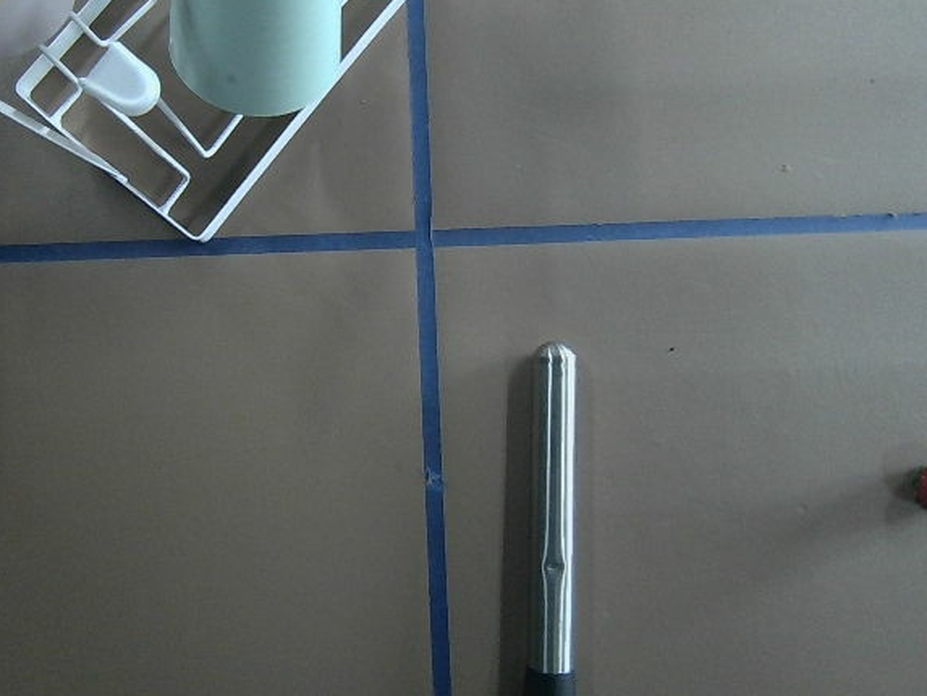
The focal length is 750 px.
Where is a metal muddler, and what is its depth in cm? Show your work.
Pixel: (550, 659)
Edge pixels: (532, 519), (572, 519)
Span in pixels = 572 - 532 = 40 px
True span ~ 2.1 cm
Distance from the camera = focal length * true span / span in pixels = 750 * 2.1 / 40 = 39.4 cm
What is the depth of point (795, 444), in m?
0.420
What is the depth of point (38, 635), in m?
0.408
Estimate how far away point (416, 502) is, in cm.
41.5
